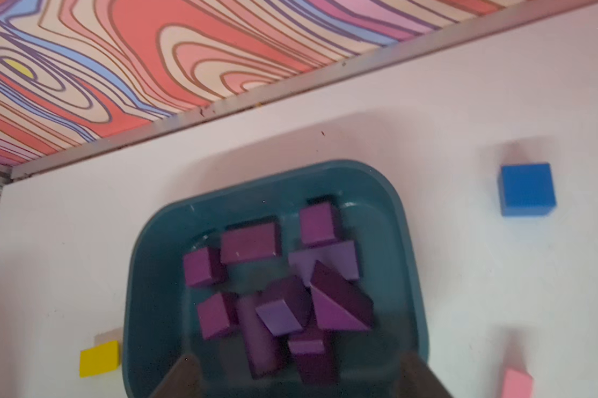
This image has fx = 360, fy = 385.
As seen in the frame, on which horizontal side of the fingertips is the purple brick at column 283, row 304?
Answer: Left
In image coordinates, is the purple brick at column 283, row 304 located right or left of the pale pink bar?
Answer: Left
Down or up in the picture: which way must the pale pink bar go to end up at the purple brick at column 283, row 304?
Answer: Up
